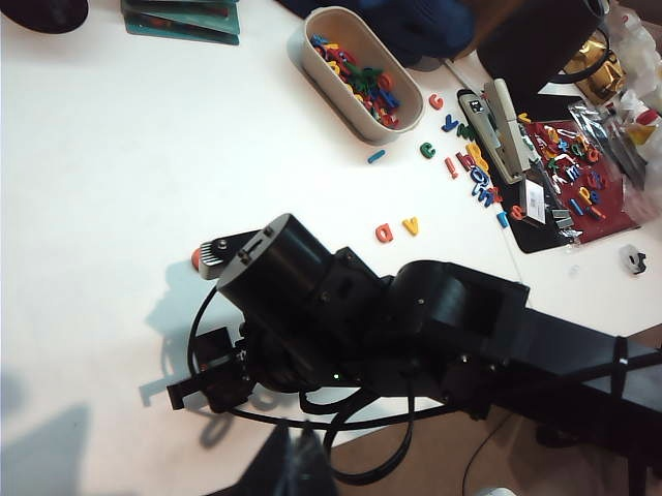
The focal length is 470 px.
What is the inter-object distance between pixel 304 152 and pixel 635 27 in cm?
84.6

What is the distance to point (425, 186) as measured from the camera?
0.652 metres

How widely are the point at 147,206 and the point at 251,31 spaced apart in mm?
285

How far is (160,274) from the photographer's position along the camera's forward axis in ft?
1.446

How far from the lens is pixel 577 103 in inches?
36.01

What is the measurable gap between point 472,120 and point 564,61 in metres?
0.201

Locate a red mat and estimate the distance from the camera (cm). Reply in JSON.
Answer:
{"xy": [578, 195], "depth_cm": 80.1}

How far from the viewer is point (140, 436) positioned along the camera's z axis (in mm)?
387

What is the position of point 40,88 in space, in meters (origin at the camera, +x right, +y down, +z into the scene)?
(-0.286, -0.154, 0.450)

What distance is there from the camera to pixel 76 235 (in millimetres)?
418

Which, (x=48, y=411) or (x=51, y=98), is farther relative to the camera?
(x=51, y=98)

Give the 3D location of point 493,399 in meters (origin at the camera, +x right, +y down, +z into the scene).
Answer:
(0.071, 0.070, 0.218)

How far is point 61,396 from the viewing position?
1.219 feet

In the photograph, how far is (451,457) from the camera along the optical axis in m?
1.272

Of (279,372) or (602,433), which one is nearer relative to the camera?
(602,433)

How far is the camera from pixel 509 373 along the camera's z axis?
0.694 ft

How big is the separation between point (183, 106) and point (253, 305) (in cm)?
34.7

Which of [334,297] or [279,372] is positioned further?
[279,372]
